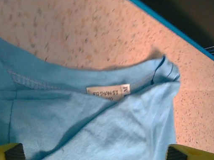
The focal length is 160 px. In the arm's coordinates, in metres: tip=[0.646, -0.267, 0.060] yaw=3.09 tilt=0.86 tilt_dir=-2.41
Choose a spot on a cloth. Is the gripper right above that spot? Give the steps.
Cloth: at (104, 138)
Going straight down, the gripper lands at: (61, 141)
Error right in the picture ≈ 0.042 m
Error up in the picture ≈ -0.003 m
Picture right, in the arm's axes = (cos(yaw), sin(yaw)) = (cos(3.09), sin(3.09)) = (-0.999, 0.052)
Picture up, in the arm's axes = (-sin(yaw), cos(yaw)) = (-0.052, -0.999)
Move = error right × picture right + error up × picture up = 0.042 × (-0.999, 0.052) + (-0.003) × (-0.052, -0.999) = (-0.042, 0.005) m
Target = tip + move = (0.646, -0.267) + (-0.042, 0.005) = (0.604, -0.262) m
Distance to move = √((-0.042)² + 0.005²) = 0.042 m
Lined up (within 0.02 m)? 0.042 ≥ 0.02, so no
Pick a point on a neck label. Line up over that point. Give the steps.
Neck label: at (108, 92)
Going straight down, the gripper lands at: (61, 141)
Error right in the picture ≈ 0.046 m
Error up in the picture ≈ 0.039 m
Picture right, in the arm's axes = (cos(yaw), sin(yaw)) = (cos(3.09), sin(3.09)) = (-0.999, 0.052)
Picture up, in the arm's axes = (-sin(yaw), cos(yaw)) = (-0.052, -0.999)
Move = error right × picture right + error up × picture up = 0.046 × (-0.999, 0.052) + 0.039 × (-0.052, -0.999) = (-0.048, -0.037) m
Target = tip + move = (0.646, -0.267) + (-0.048, -0.037) = (0.598, -0.304) m
Distance to move = √((-0.048)² + (-0.037)²) = 0.061 m
Lined up before moving (within 0.02 m)? 0.061 ≥ 0.02, so no
